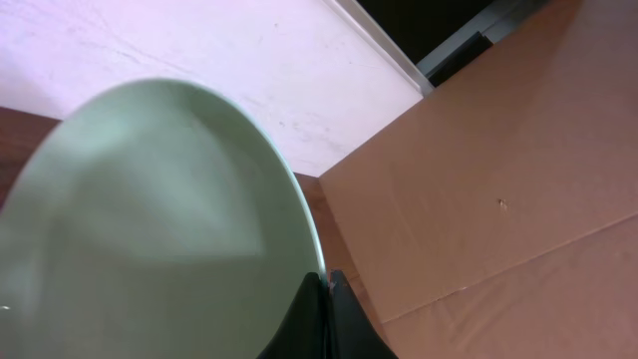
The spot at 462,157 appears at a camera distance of 72 cm.
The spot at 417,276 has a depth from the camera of 74 cm.
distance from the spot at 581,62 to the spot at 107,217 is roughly 80 cm
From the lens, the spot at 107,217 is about 12 cm away.
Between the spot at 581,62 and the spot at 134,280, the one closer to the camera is the spot at 134,280.
